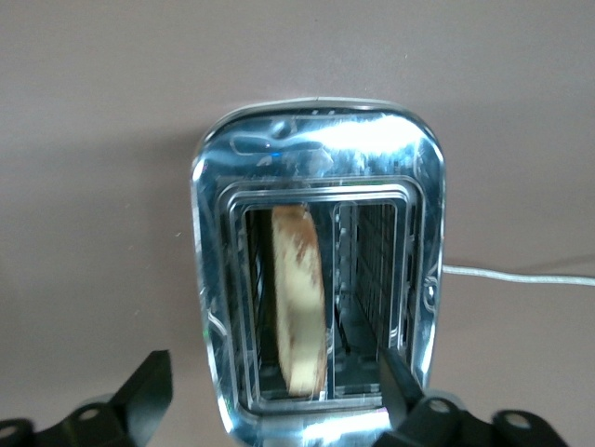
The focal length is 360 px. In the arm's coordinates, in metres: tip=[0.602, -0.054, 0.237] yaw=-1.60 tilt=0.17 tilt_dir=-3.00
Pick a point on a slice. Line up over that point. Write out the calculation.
Slice: at (299, 298)
Going straight down, the gripper lands at: (277, 313)
Gap right in the picture ≈ 0.013 m
Gap up in the picture ≈ 0.011 m
Picture right, in the arm's axes = (cos(yaw), sin(yaw)) = (cos(-1.60), sin(-1.60)) = (-0.029, -1.000)
Picture up, in the arm's axes = (-sin(yaw), cos(yaw)) = (1.000, -0.029)
Move = gap right × picture right + gap up × picture up = 0.013 × (-0.029, -1.000) + 0.011 × (1.000, -0.029) = (0.011, -0.013) m
Goal = tip + move = (0.602, -0.054) + (0.011, -0.013) = (0.613, -0.067) m
Length of the move = √(0.011² + (-0.013)²) = 0.017 m
Lined up already (within 0.02 m)? 0.017 < 0.02, so yes
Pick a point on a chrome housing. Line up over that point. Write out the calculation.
Chrome housing: at (318, 166)
Going straight down, the gripper lands at: (277, 313)
Gap right in the picture ≈ 0.025 m
Gap up in the picture ≈ 0.080 m
Picture right, in the arm's axes = (cos(yaw), sin(yaw)) = (cos(-1.60), sin(-1.60)) = (-0.029, -1.000)
Picture up, in the arm's axes = (-sin(yaw), cos(yaw)) = (1.000, -0.029)
Move = gap right × picture right + gap up × picture up = 0.025 × (-0.029, -1.000) + 0.080 × (1.000, -0.029) = (0.079, -0.027) m
Goal = tip + move = (0.602, -0.054) + (0.079, -0.027) = (0.681, -0.081) m
Length of the move = √(0.079² + (-0.027)²) = 0.083 m
Lined up already (within 0.02 m)? 0.083 ≥ 0.02, so no
